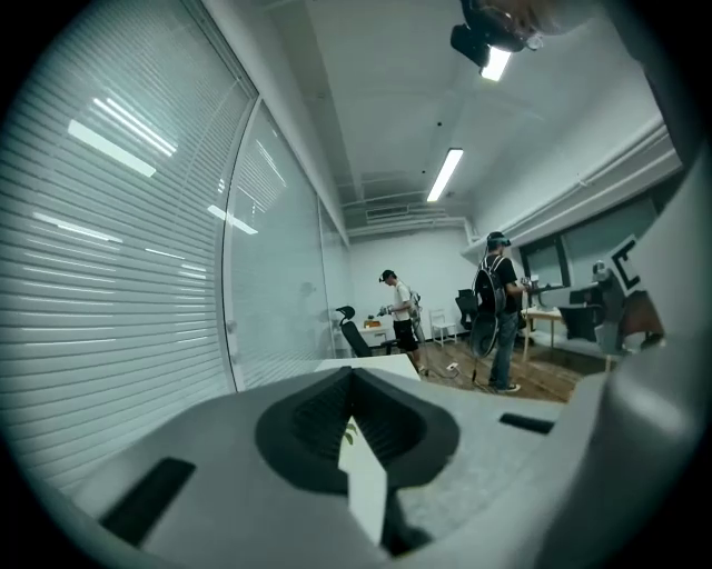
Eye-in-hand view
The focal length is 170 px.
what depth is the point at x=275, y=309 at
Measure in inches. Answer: 28.0 in
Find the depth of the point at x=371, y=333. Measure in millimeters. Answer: 2353 mm
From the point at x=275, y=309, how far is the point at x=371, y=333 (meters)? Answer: 1.847 m
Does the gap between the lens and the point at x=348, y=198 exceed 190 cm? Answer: yes
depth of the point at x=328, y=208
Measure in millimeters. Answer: 1979 mm
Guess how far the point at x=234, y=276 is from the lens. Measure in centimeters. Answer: 49.4 cm
